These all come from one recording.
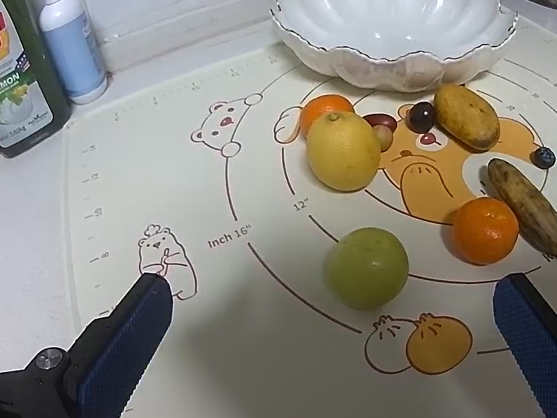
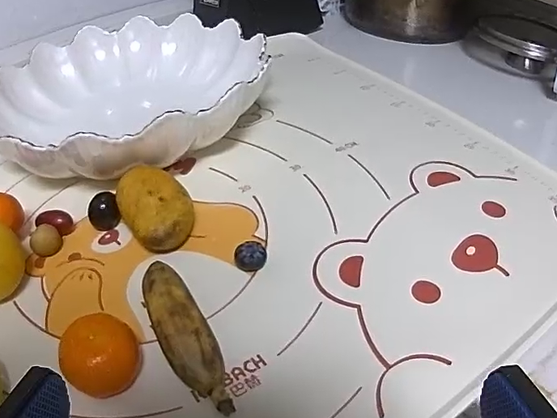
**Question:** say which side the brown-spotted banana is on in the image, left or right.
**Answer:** Left

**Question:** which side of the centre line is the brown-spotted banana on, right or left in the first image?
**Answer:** Right

